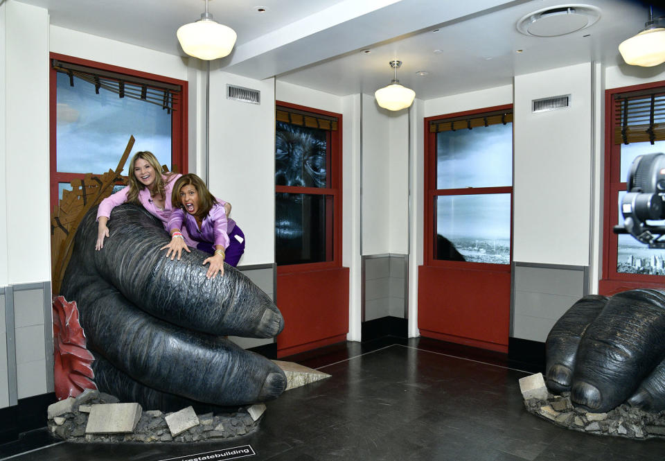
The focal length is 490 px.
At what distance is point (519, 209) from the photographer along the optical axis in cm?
497

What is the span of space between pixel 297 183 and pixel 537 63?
2.72 meters

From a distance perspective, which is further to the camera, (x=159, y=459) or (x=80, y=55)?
(x=80, y=55)

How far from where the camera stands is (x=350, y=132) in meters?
5.79

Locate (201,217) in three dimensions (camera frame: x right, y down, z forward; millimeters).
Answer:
(-881, -88, 3256)

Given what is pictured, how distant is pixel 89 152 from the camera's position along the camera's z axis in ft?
13.0

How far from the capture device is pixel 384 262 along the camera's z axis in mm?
6043

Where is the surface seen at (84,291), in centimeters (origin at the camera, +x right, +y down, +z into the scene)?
(-166, 41, 326)

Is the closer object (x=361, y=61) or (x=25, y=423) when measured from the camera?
(x=25, y=423)

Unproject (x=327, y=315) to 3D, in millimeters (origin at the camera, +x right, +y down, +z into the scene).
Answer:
(-52, 975, 5555)

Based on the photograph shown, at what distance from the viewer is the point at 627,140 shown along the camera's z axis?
4.54 metres

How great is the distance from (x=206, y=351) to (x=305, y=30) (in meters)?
2.36

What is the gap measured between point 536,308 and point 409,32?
3.00 m

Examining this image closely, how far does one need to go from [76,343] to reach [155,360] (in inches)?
30.7

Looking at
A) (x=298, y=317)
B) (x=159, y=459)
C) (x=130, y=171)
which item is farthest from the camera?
(x=298, y=317)

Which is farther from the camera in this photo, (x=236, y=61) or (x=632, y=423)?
(x=236, y=61)

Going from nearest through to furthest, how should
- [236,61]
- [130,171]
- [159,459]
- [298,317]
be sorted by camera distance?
[159,459] < [130,171] < [236,61] < [298,317]

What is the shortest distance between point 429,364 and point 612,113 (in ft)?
9.82

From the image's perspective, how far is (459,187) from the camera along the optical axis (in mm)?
5867

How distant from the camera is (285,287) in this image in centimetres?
512

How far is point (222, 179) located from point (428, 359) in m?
2.74

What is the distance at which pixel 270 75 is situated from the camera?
4598mm

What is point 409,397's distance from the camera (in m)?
3.88
